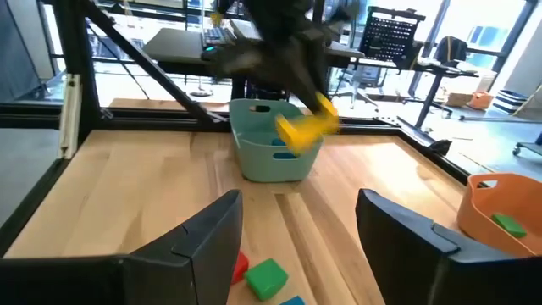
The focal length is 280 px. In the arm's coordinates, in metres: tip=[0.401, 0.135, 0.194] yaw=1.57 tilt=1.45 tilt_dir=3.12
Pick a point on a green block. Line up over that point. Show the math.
Green block: at (267, 278)
Going straight down, the gripper lands: below the image
Offset right in the image ≈ 0.002 m
Offset up in the image ≈ 0.106 m
Image right, in the arm's axes = (cos(yaw), sin(yaw)) = (cos(1.57), sin(1.57)) = (0.001, 1.000)
Image up, in the arm's axes = (-sin(yaw), cos(yaw)) = (-1.000, 0.001)
Move = offset right * image right + offset up * image up = 0.002 * (0.001, 1.000) + 0.106 * (-1.000, 0.001) = (-0.106, 0.002) m
Target = tip + move = (0.401, 0.135) + (-0.106, 0.002) = (0.295, 0.137) m
Length of the move = sqrt((-0.106)^2 + 0.002^2) = 0.106 m
Lined up before moving (within 0.02 m)? 0.106 >= 0.02, so no
